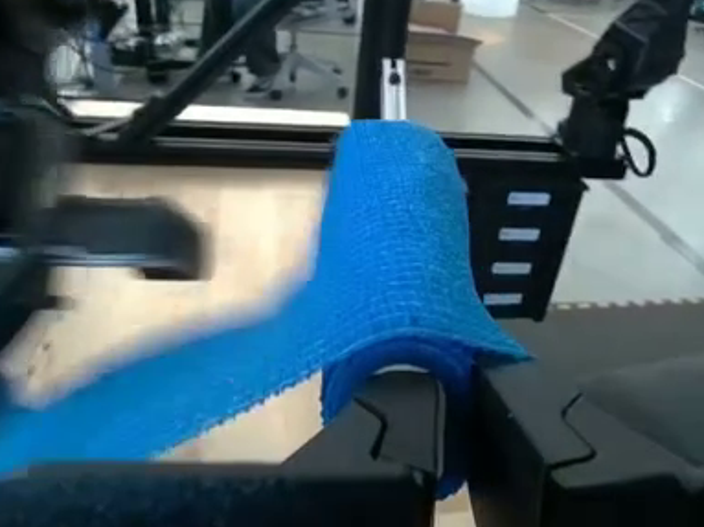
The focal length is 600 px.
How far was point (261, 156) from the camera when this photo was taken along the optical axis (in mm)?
575

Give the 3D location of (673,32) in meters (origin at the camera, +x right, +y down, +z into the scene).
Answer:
(0.305, -0.220, 0.540)

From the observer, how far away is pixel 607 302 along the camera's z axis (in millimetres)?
1694

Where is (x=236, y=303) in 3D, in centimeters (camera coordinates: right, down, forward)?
(-7.4, 2.6, 39.0)

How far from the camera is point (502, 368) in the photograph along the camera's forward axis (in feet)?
0.275

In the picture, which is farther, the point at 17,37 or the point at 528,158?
the point at 528,158

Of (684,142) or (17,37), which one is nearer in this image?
(17,37)

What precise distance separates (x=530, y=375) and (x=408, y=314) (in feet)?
0.070

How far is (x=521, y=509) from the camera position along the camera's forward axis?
2.56 inches

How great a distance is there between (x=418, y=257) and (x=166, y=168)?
49.8 centimetres

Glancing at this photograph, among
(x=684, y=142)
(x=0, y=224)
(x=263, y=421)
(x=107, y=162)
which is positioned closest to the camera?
(x=0, y=224)

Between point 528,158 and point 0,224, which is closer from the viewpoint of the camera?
point 0,224

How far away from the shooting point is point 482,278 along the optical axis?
644mm

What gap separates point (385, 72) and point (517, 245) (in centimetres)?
23.5

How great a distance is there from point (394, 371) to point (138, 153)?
0.524 metres

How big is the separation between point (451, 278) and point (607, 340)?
1.588 metres

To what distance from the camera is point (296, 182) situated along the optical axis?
55.9cm

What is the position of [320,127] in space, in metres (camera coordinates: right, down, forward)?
(-0.032, -0.144, 0.628)

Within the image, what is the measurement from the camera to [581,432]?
64 mm

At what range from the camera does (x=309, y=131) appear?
615mm

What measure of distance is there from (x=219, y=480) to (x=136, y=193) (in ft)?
1.677

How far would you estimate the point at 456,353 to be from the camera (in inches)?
3.51

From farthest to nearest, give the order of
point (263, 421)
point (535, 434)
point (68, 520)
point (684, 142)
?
point (684, 142), point (263, 421), point (535, 434), point (68, 520)
